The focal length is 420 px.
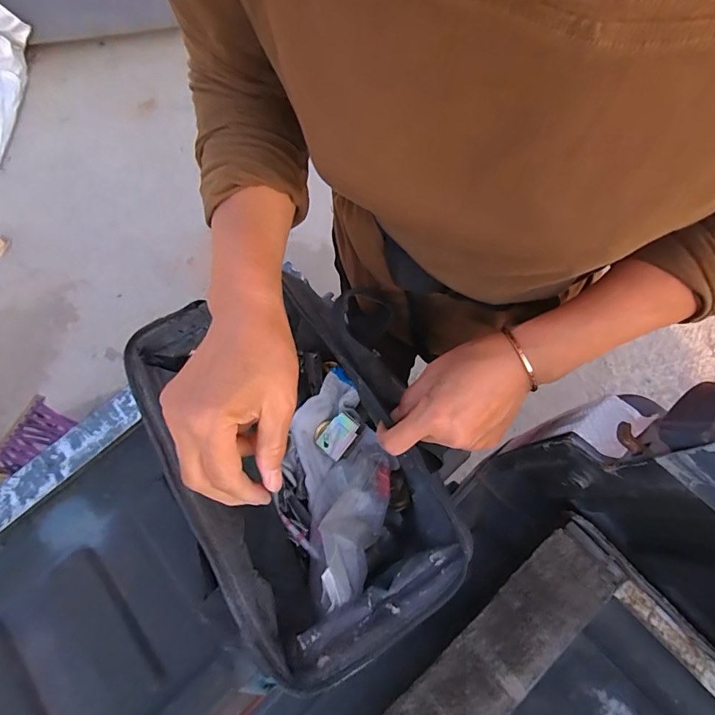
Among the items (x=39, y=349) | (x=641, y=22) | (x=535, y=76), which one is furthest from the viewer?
(x=39, y=349)

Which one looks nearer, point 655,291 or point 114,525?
point 655,291

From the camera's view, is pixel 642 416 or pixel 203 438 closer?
pixel 203 438

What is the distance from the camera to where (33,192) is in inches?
68.80

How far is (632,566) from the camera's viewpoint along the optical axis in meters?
0.43

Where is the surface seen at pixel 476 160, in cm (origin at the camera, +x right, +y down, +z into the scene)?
(6.2, -10.0, 21.1)

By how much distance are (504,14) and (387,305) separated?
0.964ft

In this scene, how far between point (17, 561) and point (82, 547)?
7.3 cm

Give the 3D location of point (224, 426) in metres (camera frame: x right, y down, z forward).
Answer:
(-0.079, 0.042, 0.262)

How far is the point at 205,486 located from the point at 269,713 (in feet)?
1.18

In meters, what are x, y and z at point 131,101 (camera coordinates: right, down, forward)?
(-0.890, -1.022, 1.788)

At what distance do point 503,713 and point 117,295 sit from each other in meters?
1.65

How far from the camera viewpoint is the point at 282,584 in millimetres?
400

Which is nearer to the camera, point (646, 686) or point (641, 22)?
point (641, 22)

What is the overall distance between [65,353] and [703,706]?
1.82 m

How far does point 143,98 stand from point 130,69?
0.431 ft

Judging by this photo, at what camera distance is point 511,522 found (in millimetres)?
514

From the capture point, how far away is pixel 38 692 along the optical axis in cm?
46.6

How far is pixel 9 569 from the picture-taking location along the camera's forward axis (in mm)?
524

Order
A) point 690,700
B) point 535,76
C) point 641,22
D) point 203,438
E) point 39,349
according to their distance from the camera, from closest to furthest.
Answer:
point 641,22, point 535,76, point 203,438, point 690,700, point 39,349

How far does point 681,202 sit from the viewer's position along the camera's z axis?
0.660 ft

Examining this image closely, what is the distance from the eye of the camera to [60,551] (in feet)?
1.73

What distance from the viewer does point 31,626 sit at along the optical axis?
1.628 feet
